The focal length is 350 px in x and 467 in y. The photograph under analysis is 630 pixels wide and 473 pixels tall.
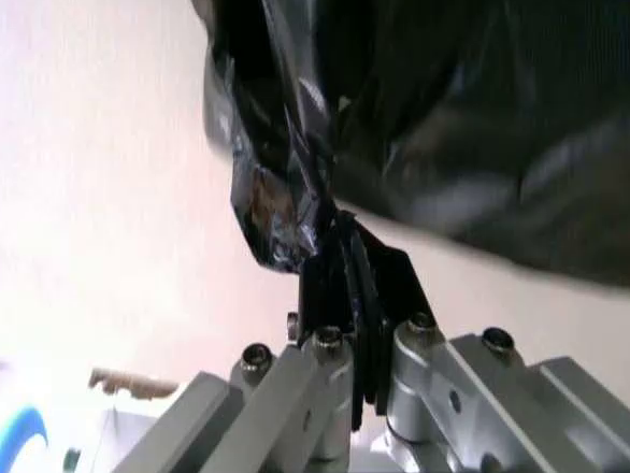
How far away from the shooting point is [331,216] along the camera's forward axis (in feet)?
0.43

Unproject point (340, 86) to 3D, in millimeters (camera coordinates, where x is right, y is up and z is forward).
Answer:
(9, 39, 124)

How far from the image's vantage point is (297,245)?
0.14 meters

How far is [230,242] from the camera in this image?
0.31 metres

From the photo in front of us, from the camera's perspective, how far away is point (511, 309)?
361mm

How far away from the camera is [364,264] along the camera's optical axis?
0.12 metres

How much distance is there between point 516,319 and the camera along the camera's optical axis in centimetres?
37.5

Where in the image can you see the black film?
(277, 211)

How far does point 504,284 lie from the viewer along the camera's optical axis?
338 mm

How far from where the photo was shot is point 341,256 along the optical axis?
12.3cm

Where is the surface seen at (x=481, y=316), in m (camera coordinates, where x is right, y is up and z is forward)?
(0.175, -0.063, 0.372)
